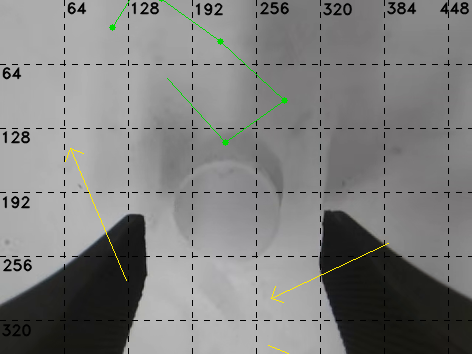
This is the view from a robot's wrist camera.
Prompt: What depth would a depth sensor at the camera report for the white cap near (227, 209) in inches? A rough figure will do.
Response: 6 inches

